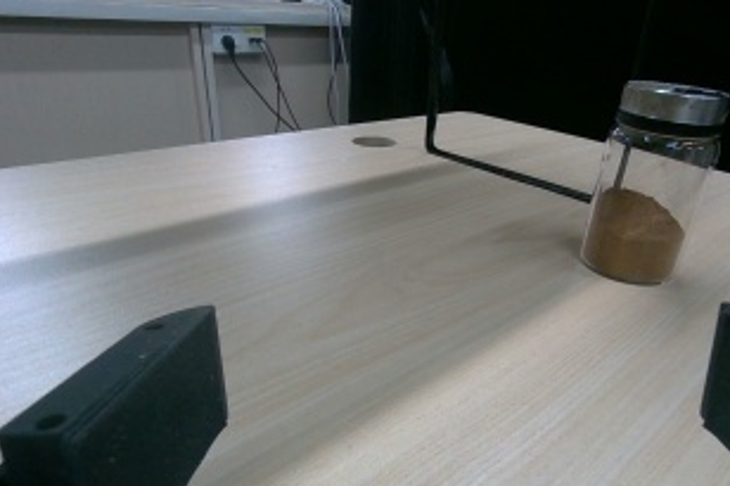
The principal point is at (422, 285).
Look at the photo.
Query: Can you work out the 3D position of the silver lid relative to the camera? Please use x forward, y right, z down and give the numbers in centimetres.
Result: (26.0, 12.1, -9.4)
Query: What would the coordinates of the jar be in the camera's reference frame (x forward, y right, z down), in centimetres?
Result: (27.1, 12.6, -7.0)
